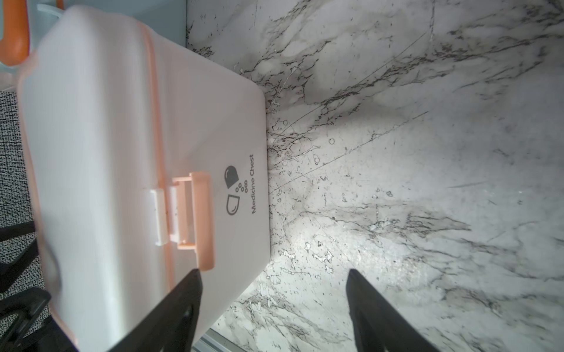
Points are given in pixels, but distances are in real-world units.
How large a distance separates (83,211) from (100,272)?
3.2 cm

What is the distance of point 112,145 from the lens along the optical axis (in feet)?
0.328

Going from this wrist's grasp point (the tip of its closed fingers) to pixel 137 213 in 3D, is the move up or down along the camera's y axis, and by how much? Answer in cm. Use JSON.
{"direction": "up", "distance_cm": 2.9}

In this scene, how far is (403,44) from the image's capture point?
157 millimetres

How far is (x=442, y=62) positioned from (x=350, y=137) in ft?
0.263

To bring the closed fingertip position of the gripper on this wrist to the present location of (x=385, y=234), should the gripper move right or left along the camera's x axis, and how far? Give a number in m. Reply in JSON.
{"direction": "right", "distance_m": 0.098}

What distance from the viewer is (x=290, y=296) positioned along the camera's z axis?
0.765ft

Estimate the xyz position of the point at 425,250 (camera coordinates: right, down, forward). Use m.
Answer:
(0.124, 0.061, 0.162)

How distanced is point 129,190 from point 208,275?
0.080m

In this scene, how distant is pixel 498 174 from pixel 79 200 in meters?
0.266

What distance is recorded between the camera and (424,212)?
0.524 ft

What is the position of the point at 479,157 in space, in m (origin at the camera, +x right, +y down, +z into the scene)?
(0.147, -0.008, 0.141)

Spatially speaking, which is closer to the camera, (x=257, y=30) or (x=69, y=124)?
(x=69, y=124)

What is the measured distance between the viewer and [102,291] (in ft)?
0.349

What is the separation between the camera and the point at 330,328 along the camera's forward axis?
8.32 inches

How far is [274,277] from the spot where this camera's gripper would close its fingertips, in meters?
0.164

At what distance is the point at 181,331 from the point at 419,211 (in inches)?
7.04

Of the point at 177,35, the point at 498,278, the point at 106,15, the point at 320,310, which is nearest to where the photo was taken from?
the point at 106,15

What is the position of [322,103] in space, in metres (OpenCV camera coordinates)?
(0.047, -0.061, 0.193)

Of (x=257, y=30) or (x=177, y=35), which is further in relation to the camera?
(x=177, y=35)

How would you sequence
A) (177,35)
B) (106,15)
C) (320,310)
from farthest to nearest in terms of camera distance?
(177,35), (320,310), (106,15)

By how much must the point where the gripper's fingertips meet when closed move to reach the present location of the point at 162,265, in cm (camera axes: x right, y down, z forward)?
(-6.7, 0.2, 2.2)

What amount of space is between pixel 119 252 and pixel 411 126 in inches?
8.36

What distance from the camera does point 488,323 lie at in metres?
0.147

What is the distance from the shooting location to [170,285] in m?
0.121

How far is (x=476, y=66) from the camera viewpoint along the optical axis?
13.7cm

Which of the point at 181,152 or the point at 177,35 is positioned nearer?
the point at 181,152
